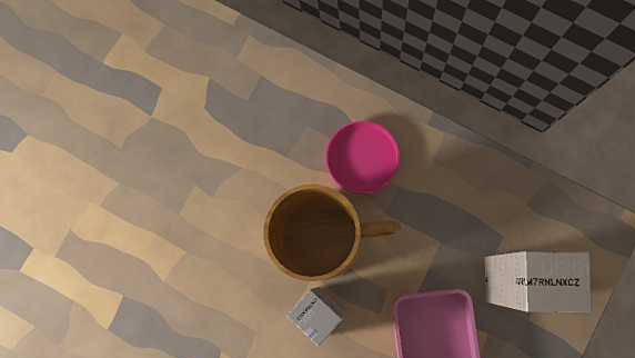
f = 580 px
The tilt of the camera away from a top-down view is 10°.
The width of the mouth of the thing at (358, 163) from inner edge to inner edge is 7 cm.
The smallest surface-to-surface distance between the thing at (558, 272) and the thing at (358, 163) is 12 cm.
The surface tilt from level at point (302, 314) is 0°.
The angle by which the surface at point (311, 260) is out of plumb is 90°.
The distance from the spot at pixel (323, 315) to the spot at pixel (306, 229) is 12 cm.
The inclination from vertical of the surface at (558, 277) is 90°.
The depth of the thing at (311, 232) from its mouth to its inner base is 9 cm.
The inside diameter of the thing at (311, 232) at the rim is 7 cm.
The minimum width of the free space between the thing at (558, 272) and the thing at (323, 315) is 14 cm.
